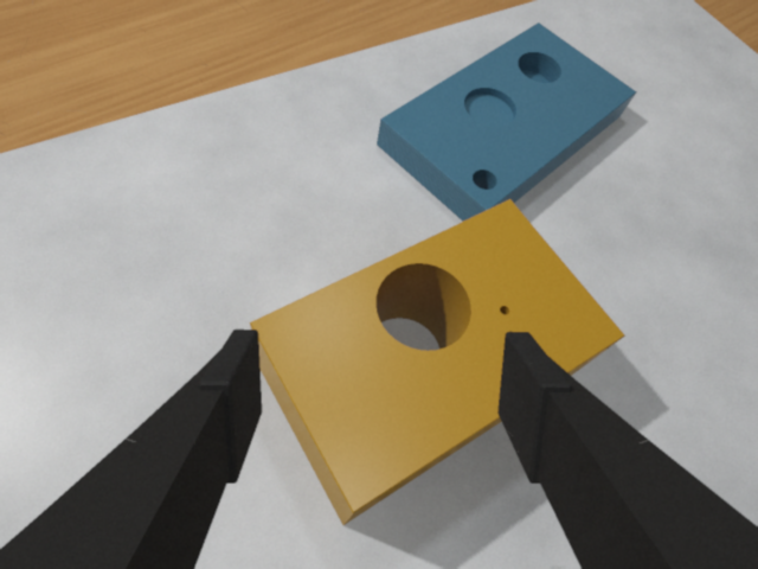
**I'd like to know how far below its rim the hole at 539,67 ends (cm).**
1.5

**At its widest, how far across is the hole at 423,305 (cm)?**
4.0

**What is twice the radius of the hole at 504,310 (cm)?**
0.4

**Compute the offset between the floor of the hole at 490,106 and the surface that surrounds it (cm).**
0.5

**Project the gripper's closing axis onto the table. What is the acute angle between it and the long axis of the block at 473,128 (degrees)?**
43

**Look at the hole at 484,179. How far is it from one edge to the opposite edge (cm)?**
1.4

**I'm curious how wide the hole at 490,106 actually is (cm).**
3.3

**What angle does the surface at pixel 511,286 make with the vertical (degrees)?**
90

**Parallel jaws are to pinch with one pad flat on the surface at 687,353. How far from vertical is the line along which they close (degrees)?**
0

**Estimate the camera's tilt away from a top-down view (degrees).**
29

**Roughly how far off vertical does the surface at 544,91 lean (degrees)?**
90

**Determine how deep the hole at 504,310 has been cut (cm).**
0.6

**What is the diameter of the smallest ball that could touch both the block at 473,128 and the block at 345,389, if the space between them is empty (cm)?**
1.8

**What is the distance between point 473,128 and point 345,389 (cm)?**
19.2

